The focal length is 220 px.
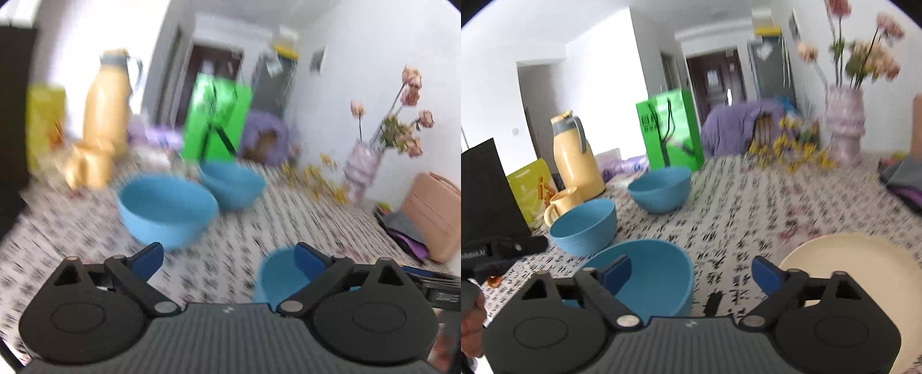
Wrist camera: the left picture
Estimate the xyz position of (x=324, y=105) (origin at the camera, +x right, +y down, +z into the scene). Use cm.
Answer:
(90.4, -83.9, 180.9)

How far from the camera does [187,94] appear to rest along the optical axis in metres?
4.452

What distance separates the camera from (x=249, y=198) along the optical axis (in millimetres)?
420

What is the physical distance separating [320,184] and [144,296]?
78.1 centimetres

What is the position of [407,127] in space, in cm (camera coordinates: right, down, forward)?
(66.7, -24.4, 57.6)

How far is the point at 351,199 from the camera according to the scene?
72.7cm

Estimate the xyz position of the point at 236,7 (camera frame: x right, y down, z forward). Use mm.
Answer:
(119, -3221, 2724)

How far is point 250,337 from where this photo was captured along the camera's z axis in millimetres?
47

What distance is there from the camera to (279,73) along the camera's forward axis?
275.7cm

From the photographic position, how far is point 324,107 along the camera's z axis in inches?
70.19

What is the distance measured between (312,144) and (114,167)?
6.096 feet

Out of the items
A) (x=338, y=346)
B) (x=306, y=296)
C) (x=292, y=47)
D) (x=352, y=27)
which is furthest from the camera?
(x=292, y=47)

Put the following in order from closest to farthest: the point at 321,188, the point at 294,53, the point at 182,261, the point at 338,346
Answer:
the point at 338,346 → the point at 182,261 → the point at 321,188 → the point at 294,53

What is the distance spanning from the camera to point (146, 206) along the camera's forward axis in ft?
1.125

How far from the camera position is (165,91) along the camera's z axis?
11.789ft

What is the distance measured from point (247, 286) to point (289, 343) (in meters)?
0.252

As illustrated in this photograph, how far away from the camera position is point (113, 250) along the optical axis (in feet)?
0.864

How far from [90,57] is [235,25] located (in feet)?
9.841

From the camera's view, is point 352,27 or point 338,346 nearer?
point 338,346

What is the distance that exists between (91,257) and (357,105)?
34.07 inches

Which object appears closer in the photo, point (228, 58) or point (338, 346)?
point (338, 346)

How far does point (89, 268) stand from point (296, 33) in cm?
422.4
